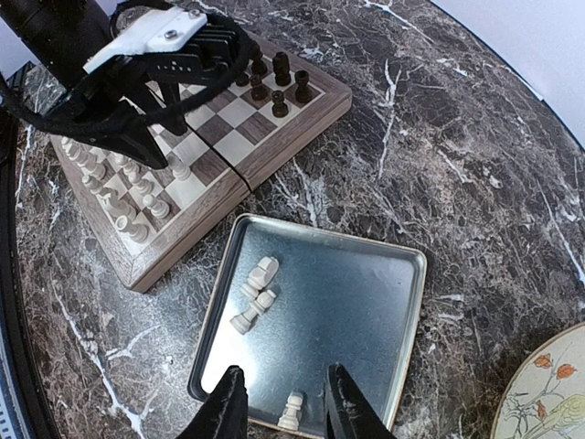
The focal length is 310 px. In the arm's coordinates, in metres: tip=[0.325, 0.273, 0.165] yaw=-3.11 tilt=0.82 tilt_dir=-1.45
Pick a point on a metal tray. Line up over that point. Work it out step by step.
Metal tray: at (345, 306)
Where the gripper would land: (303, 354)
Gap right in the picture ≈ 0.035 m
Gap up in the picture ≈ 0.038 m
Picture right, in the arm's axes = (cos(yaw), sin(yaw)) = (cos(-3.11), sin(-3.11)) = (-1.000, -0.032)
Picture up, in the arm's axes = (-sin(yaw), cos(yaw)) = (0.032, -1.000)
Move = gap right × picture right + gap up × picture up = 0.035 × (-1.000, -0.032) + 0.038 × (0.032, -1.000) = (-0.034, -0.039) m
Goal = tip + move = (0.325, 0.273) + (-0.034, -0.039) = (0.291, 0.234) m
Length of the move = √((-0.034)² + (-0.039)²) = 0.052 m
Lined up already (within 0.02 m)? 0.052 ≥ 0.02, so no
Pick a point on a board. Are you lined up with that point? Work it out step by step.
Board: at (234, 144)
Where the gripper would land: (303, 354)
Gap right in the picture ≈ -0.059 m
Gap up in the picture ≈ 0.184 m
Picture right, in the arm's axes = (cos(yaw), sin(yaw)) = (cos(-3.11), sin(-3.11)) = (-1.000, -0.032)
Picture up, in the arm's axes = (-sin(yaw), cos(yaw)) = (0.032, -1.000)
Move = gap right × picture right + gap up × picture up = -0.059 × (-1.000, -0.032) + 0.184 × (0.032, -1.000) = (0.065, -0.182) m
Goal = tip + move = (0.325, 0.273) + (0.065, -0.182) = (0.390, 0.091) m
Length of the move = √(0.065² + (-0.182)²) = 0.193 m
Lined up (within 0.02 m)? 0.193 ≥ 0.02, so no
